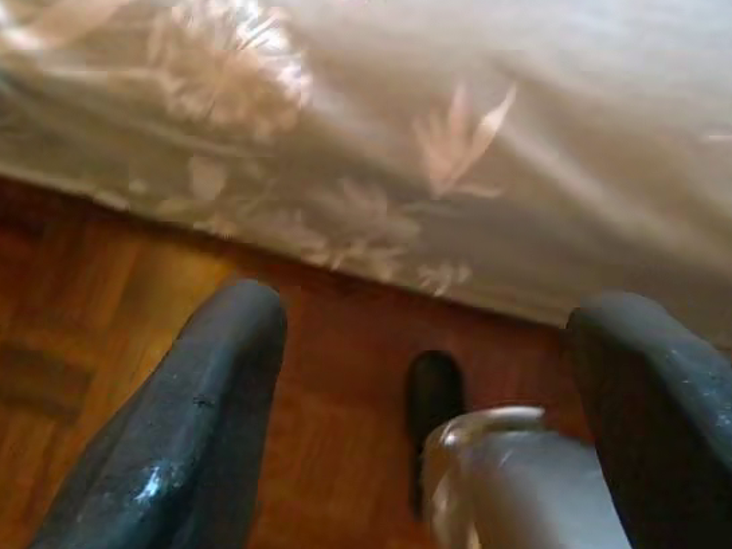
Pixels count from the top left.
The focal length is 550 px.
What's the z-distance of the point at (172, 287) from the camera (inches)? 27.3 inches
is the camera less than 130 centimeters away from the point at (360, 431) yep
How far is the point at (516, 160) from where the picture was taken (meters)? 0.278 meters
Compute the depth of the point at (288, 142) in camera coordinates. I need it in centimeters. 30.5 centimeters
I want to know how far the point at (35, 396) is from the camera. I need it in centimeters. 69.3 centimeters
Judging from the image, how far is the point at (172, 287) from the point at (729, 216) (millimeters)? 609 millimeters
